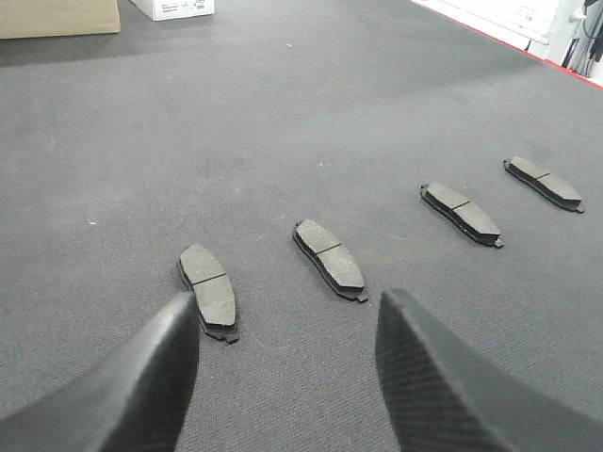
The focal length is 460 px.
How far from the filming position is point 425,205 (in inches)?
21.27

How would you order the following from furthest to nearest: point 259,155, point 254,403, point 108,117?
point 108,117 > point 259,155 > point 254,403

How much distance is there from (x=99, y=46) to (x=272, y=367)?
705mm

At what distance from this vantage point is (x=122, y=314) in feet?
1.29

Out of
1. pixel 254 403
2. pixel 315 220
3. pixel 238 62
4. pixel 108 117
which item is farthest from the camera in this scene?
pixel 238 62

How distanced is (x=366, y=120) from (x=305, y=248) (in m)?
0.31

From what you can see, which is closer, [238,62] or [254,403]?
[254,403]

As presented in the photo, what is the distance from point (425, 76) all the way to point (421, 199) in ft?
1.25

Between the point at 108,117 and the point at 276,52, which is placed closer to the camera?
the point at 108,117

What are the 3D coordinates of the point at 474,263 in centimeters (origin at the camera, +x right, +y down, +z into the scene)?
(18.8, 5.8, 47.2)

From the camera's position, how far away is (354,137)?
0.65 metres

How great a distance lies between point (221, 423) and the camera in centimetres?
32.8

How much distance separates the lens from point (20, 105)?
2.148 ft

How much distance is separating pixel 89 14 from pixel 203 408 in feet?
2.54

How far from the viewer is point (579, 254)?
49.5 cm

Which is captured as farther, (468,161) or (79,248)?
(468,161)

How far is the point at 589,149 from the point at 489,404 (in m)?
0.72

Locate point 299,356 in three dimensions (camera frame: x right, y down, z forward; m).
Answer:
(0.008, 0.120, 0.373)

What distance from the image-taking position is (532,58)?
95.2cm

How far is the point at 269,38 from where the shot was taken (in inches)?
36.97

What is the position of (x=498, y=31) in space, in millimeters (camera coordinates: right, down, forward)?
(470, -392, 1047)

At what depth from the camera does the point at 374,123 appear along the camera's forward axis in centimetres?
68.7

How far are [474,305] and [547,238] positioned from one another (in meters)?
0.15
